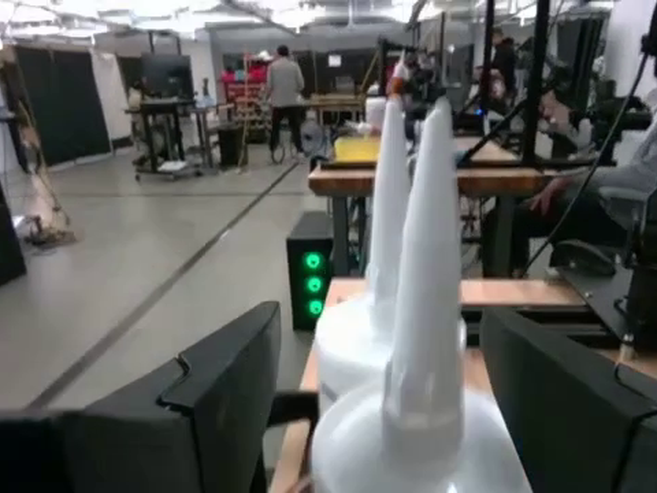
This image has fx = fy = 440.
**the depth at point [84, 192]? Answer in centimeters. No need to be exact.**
approximately 485 cm

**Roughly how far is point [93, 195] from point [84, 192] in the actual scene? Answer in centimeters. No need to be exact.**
approximately 20 cm

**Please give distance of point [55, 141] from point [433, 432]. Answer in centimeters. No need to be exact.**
approximately 600 cm

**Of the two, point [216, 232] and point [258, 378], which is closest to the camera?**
point [258, 378]

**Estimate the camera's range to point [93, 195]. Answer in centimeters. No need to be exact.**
approximately 473 cm

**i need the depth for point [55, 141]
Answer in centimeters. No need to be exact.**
approximately 511 cm

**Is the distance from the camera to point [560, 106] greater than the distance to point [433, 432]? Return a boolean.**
true

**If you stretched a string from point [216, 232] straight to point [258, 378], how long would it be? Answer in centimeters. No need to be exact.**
approximately 355 cm

